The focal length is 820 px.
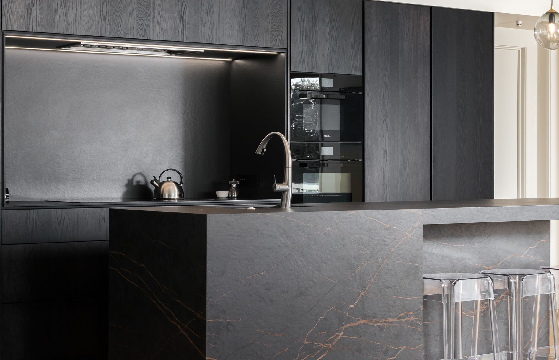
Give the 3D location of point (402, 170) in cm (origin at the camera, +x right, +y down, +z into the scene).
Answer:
(87, -7, 580)

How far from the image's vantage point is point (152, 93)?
18.1ft

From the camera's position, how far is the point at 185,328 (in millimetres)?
3283

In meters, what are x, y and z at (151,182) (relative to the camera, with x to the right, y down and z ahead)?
(-0.84, 0.02, 5.38)

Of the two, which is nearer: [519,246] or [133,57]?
[519,246]

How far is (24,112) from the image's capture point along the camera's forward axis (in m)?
5.08

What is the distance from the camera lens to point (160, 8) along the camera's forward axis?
4896 mm

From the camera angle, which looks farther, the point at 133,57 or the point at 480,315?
the point at 133,57

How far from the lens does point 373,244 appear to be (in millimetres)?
3577

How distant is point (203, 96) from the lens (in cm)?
573

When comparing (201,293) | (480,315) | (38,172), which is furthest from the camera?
(38,172)

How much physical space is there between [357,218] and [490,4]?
332cm

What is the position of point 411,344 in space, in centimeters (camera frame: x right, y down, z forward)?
(60, 74, 369)

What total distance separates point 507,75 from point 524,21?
0.58 m

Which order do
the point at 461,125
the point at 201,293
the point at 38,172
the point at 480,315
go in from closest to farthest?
the point at 201,293 < the point at 480,315 < the point at 38,172 < the point at 461,125

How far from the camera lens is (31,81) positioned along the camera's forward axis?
510 cm

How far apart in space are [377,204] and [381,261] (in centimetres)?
60

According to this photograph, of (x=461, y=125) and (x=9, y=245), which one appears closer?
(x=9, y=245)

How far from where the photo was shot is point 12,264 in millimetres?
4474

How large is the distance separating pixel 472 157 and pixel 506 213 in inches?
90.0

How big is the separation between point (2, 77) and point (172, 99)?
1377 millimetres

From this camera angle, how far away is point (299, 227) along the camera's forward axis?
3.39 meters

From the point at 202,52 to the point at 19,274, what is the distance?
6.10ft
